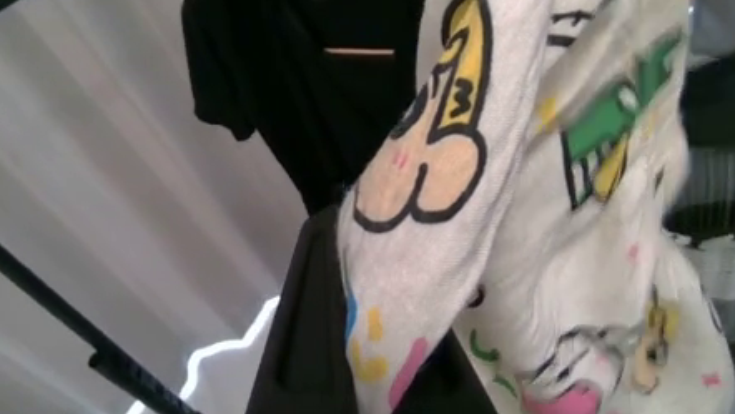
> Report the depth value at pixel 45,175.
~102.4 centimeters.
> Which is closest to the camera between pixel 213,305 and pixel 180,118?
Pixel 180,118.
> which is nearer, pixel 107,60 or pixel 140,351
Pixel 107,60.
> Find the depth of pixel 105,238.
~117.0 centimeters.
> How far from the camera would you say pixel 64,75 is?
~95.8 centimeters.
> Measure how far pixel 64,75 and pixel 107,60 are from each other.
~8.4 centimeters.
